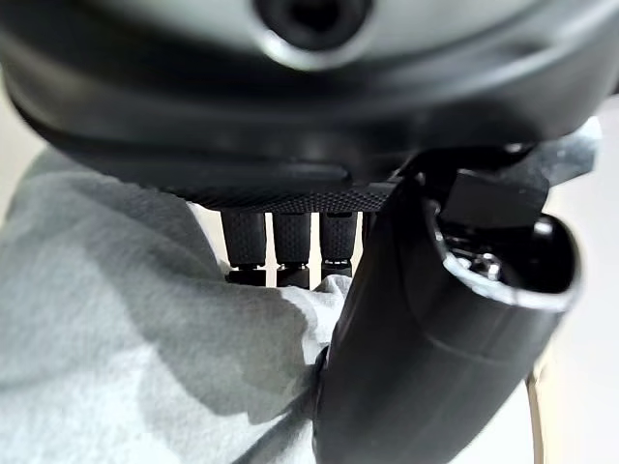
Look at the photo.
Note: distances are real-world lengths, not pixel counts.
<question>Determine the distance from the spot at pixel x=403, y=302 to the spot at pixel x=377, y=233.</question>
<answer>18 mm</answer>
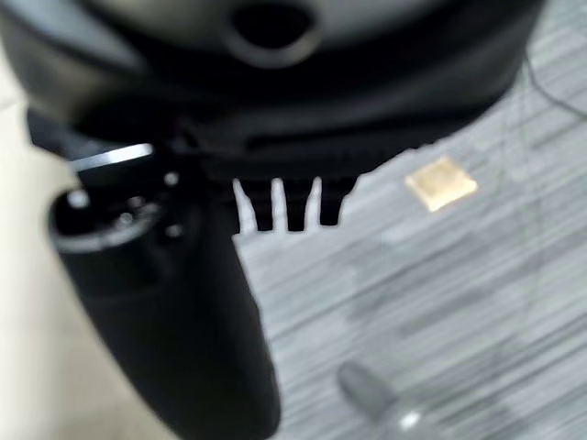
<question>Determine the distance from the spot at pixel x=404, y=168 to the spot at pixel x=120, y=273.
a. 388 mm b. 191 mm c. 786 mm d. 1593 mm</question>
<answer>c</answer>
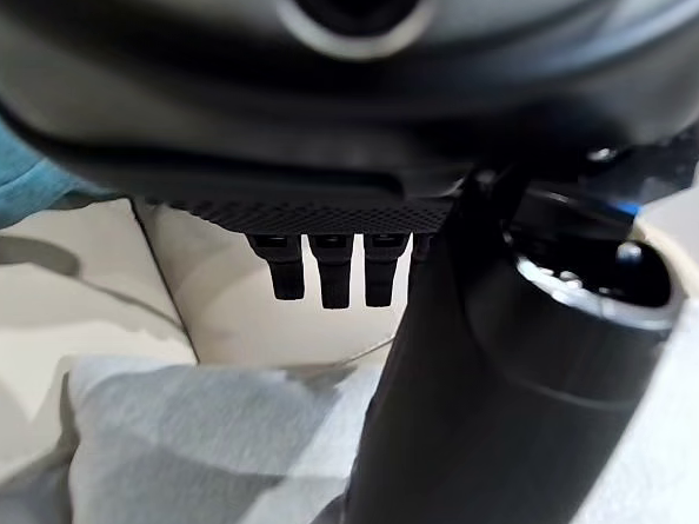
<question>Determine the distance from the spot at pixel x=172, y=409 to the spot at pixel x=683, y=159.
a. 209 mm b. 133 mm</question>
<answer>a</answer>
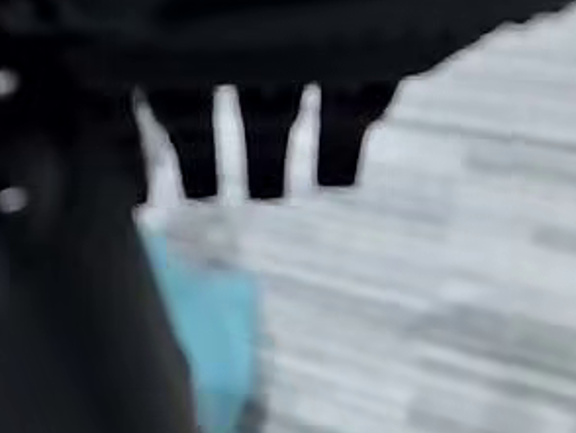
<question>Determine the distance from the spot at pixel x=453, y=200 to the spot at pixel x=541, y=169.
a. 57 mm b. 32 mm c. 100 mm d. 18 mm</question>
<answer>c</answer>
